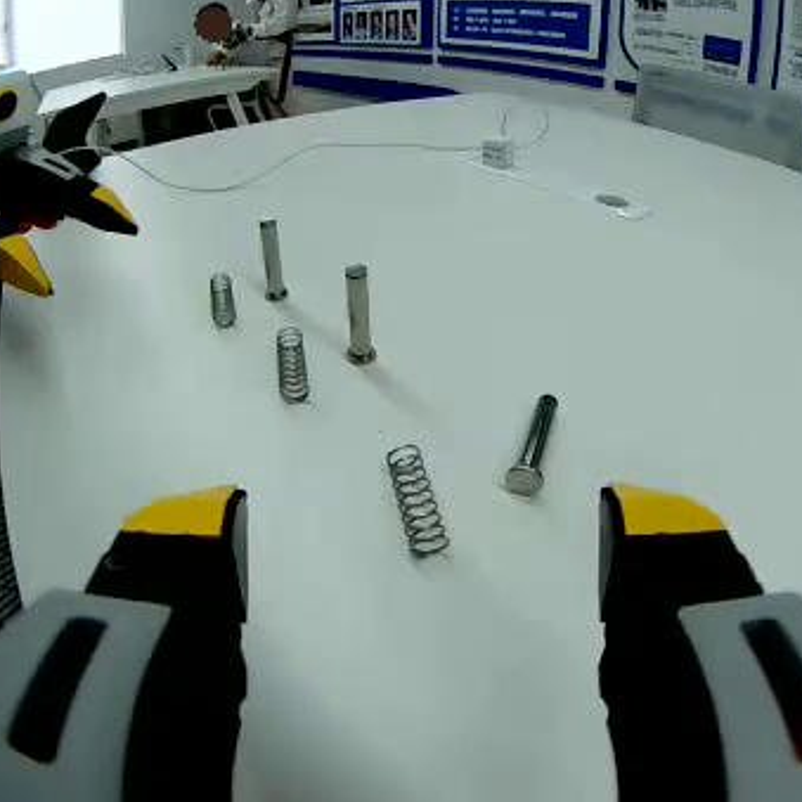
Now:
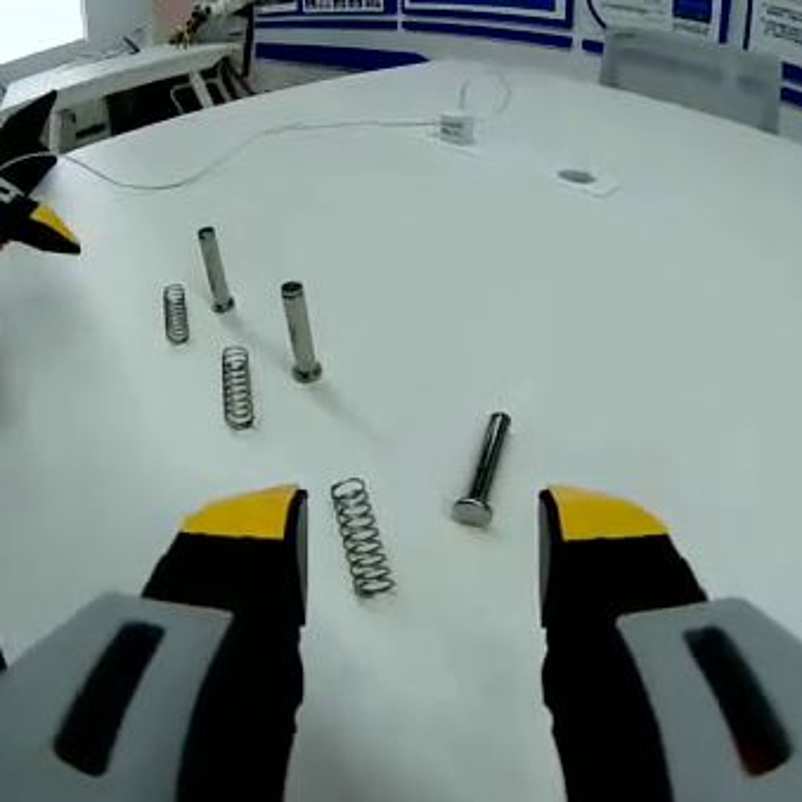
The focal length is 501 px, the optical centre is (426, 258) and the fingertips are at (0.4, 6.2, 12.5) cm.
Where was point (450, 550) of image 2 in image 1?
[502, 516]
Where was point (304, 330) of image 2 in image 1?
[362, 315]
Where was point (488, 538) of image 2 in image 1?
[539, 507]
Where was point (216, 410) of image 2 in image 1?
[269, 385]
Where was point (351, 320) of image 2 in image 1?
[402, 313]
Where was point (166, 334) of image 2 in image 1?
[213, 318]
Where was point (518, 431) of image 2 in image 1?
[564, 412]
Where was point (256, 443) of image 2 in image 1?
[308, 416]
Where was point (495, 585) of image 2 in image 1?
[546, 550]
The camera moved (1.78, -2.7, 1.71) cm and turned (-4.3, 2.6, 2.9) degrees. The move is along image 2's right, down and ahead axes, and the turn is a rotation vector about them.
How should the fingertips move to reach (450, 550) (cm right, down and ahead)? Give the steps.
Same point in image 1: (502, 516)
Lens distortion: too large to triangulate
Estimated depth ≈ 17.9 cm
Right of the camera ≈ 1.0 cm
Down from the camera ≈ 11.9 cm
Offset = (right, down, depth) - fingertips = (1.0, 11.9, 17.9) - (0.4, 6.2, 12.5) = (0.6, 5.7, 5.4) cm
Between the fingers? no
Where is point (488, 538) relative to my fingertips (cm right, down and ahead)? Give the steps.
Same point in image 1: (539, 507)
Lens distortion: too large to triangulate
Estimated depth ≈ 18.4 cm
Right of the camera ≈ 2.6 cm
Down from the camera ≈ 11.7 cm
Offset = (right, down, depth) - fingertips = (2.6, 11.7, 18.4) - (0.4, 6.2, 12.5) = (2.2, 5.5, 5.9) cm
Between the fingers? no
